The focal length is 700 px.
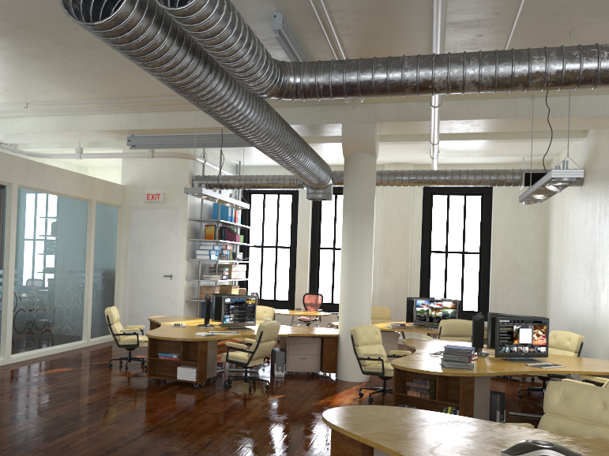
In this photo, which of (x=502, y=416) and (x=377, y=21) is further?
(x=502, y=416)

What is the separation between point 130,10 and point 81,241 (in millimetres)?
10015

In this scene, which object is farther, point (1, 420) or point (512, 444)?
point (1, 420)

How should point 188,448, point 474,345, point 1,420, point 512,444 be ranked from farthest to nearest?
point 474,345 → point 1,420 → point 188,448 → point 512,444

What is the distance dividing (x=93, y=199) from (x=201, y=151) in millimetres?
3104

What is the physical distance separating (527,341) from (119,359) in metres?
6.22

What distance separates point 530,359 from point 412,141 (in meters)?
5.63

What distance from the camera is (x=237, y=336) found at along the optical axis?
34.7ft

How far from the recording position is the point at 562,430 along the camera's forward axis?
19.0 feet

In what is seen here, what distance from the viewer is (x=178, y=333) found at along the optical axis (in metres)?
10.5

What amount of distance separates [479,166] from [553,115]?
6.95 m

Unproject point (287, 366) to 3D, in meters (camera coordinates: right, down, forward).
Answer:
(-0.30, 2.31, 11.72)

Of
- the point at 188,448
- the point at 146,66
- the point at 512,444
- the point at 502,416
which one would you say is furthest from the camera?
the point at 502,416

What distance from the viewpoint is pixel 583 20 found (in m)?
7.76

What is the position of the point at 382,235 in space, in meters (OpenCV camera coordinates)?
(1.88, 0.19, 17.98)

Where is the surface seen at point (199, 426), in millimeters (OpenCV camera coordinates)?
(-1165, 2224, 7703)

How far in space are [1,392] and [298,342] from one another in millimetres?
4967

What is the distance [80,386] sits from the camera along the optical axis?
948 centimetres

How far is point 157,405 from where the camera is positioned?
861cm

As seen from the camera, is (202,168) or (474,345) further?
(202,168)

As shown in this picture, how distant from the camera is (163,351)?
10403 mm

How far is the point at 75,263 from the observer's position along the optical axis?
44.0 feet

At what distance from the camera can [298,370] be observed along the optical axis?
1176 cm
